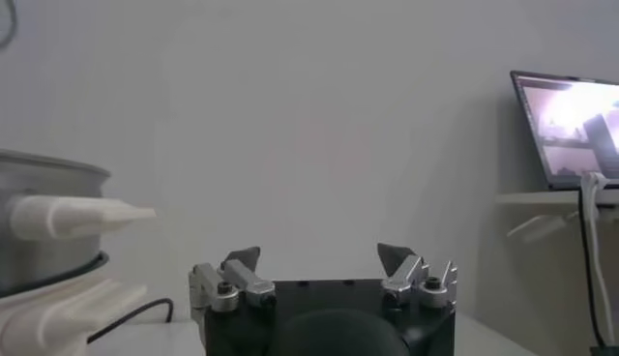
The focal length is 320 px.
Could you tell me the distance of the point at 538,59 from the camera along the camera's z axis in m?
0.609

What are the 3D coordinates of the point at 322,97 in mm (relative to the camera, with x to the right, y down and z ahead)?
(19, -147, 543)

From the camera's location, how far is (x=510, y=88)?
23.46 inches

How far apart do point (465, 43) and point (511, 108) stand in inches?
5.89

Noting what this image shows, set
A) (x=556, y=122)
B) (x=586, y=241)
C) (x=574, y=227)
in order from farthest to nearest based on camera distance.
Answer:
1. (x=556, y=122)
2. (x=574, y=227)
3. (x=586, y=241)

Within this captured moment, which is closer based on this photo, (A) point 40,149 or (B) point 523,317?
(A) point 40,149

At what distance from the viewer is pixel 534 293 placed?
572mm

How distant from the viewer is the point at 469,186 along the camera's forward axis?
0.571m

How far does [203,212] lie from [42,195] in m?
0.353

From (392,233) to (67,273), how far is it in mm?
460

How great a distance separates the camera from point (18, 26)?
0.480m

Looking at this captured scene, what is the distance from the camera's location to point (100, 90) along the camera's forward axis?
494 mm

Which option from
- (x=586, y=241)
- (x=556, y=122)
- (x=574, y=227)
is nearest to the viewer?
(x=586, y=241)

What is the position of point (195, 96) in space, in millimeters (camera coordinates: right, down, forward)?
(-187, -141, 514)

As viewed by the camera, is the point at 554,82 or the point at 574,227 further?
the point at 554,82

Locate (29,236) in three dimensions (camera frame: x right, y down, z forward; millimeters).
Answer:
(-137, 26, 153)

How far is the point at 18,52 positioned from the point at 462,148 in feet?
2.416

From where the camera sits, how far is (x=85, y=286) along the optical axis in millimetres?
194

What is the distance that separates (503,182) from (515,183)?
2.4 cm

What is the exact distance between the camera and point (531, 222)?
1.618 feet

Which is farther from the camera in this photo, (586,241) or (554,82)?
(554,82)

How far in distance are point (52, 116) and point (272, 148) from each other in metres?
0.339

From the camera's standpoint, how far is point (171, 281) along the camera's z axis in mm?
499
